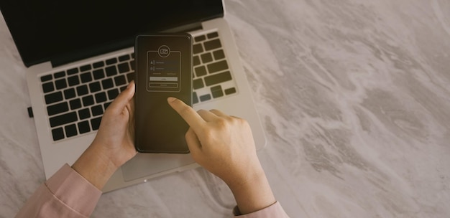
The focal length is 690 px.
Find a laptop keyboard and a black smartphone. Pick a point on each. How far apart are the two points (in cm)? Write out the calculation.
Laptop keyboard: pixel (113, 77), depth ≈ 97.6 cm
Black smartphone: pixel (156, 91), depth ≈ 92.6 cm
Gap across the image ≈ 6.9 cm
Depth gap = 97.6 - 92.6 = 5.0 cm
Distance = √(gap across the image² + depth gap²) = √(6.9² + 5.0²) = 8.5 cm
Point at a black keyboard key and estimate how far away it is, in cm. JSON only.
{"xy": [63, 119], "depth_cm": 96.5}
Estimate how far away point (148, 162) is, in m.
0.962
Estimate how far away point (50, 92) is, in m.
0.973
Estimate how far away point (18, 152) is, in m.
0.989
